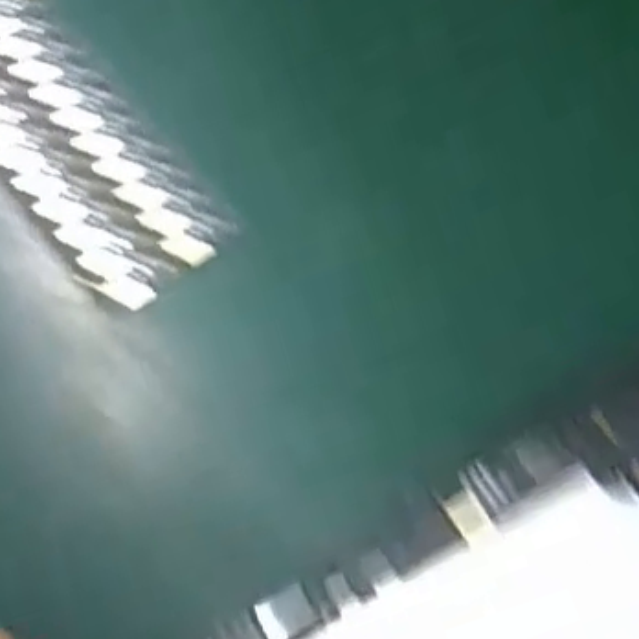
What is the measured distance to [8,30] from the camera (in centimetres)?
33.2

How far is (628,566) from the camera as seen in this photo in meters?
0.265

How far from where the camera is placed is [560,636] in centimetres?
25.9

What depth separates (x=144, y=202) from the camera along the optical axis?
1.035ft

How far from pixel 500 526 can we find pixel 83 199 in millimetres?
141

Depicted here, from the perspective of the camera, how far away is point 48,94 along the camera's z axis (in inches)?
12.79

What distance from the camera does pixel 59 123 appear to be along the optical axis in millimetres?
323

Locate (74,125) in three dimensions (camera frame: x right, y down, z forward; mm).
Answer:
(-70, -55, 323)

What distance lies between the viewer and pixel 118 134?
32.0 centimetres

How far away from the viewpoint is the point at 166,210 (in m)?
0.314

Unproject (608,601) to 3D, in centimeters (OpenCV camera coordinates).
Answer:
(6.3, 6.1, 26.2)

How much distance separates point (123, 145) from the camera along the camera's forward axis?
1.049ft

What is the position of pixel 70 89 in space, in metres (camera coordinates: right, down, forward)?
(-0.071, -0.066, 0.324)
